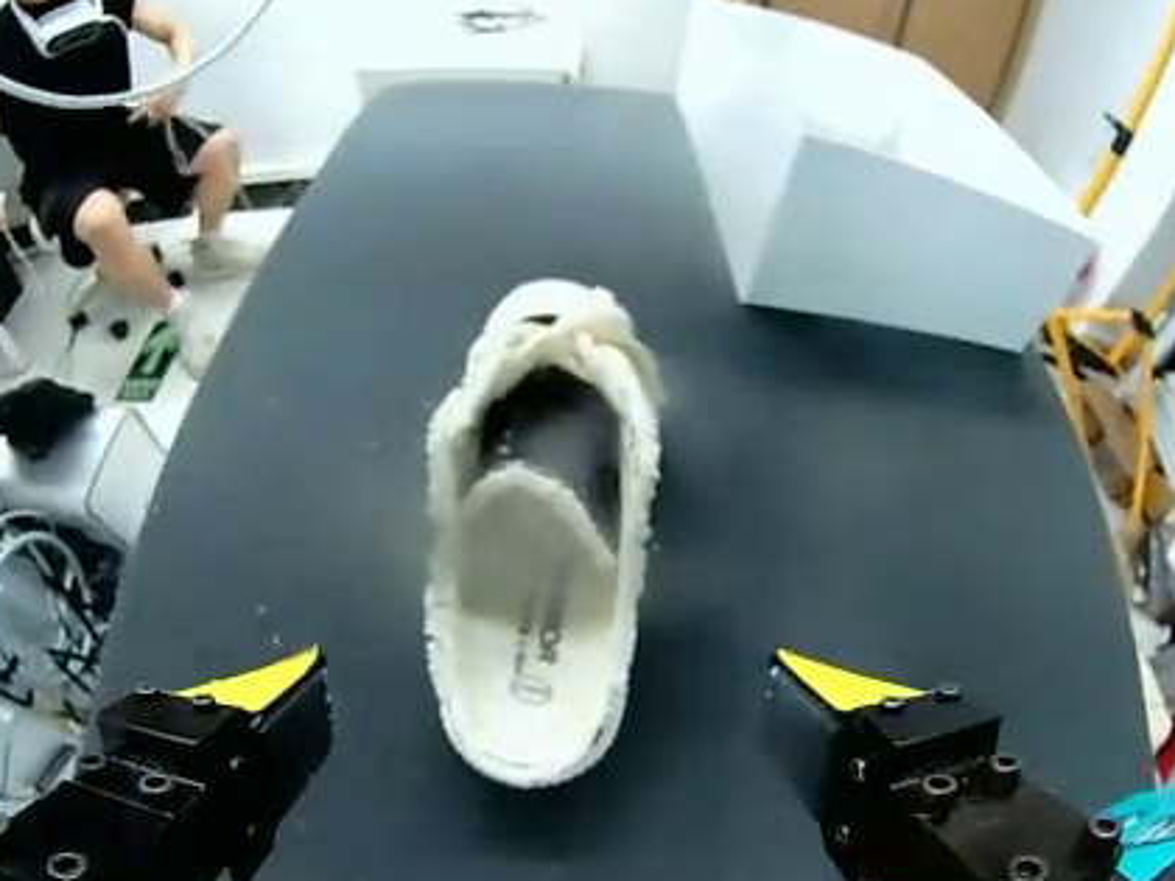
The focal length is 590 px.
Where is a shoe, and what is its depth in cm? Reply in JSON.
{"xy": [541, 443], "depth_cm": 24.0}
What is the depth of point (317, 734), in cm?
10.3
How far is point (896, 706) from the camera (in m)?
0.070
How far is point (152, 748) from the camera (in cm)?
6.3
